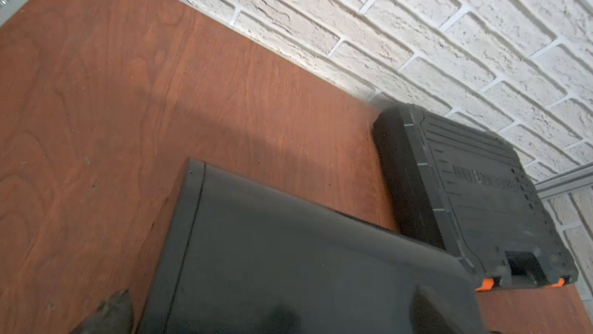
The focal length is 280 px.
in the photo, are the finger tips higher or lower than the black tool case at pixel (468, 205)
Lower

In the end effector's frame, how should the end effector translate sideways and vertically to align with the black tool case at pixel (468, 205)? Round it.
0.29 metres right, then 0.19 metres down

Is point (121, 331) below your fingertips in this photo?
Yes

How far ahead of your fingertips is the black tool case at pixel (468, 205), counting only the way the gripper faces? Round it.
Around 0.27 metres

